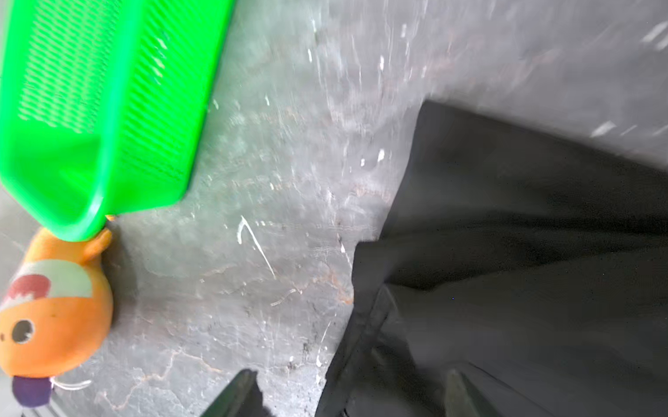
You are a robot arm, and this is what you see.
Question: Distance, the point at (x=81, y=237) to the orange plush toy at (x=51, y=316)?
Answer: 0.135 m

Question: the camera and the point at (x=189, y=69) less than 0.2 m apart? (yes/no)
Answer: No

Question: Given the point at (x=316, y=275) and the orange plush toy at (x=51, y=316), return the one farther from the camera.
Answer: The orange plush toy at (x=51, y=316)

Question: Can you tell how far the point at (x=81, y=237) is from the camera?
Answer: 0.264 m

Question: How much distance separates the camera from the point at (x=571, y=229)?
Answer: 0.166 m

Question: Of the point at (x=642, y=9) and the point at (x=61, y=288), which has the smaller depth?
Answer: The point at (x=642, y=9)

